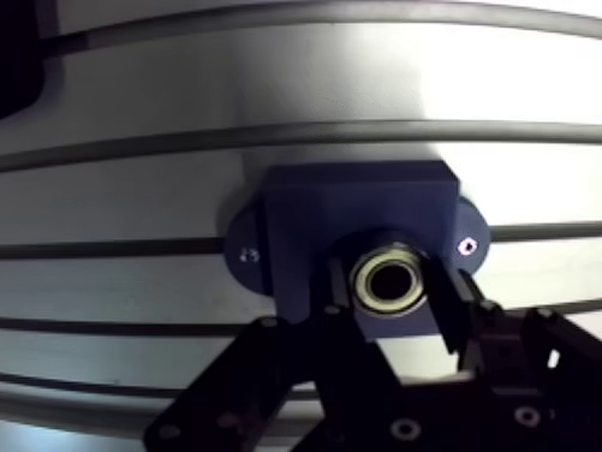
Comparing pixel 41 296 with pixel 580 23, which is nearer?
pixel 580 23

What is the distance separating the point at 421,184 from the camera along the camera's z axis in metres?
0.170

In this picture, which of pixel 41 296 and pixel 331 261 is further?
pixel 41 296

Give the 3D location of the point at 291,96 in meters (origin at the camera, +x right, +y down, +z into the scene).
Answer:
(-0.004, -0.052, 0.180)

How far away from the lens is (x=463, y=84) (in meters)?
0.175

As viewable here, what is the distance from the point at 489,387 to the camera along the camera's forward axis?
0.093 m

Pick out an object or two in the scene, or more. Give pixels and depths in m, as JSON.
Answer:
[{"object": "slotted aluminium desk", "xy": [281, 73], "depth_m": 0.176}, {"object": "housing", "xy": [355, 198], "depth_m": 0.172}, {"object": "bearing", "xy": [388, 257], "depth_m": 0.170}]

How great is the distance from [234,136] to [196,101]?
2.3 centimetres

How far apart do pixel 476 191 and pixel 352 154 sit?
0.194 ft

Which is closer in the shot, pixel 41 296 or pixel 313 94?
pixel 313 94

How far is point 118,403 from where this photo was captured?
0.265 meters

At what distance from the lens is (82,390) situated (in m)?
0.263

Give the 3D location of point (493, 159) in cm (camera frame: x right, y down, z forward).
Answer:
(8.4, -2.9, 18.9)

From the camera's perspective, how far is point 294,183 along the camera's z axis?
0.571ft

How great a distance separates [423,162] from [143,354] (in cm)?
18.0

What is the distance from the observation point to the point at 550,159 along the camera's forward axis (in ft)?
0.615

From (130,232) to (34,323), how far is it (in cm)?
10.4

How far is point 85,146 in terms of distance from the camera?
0.643ft
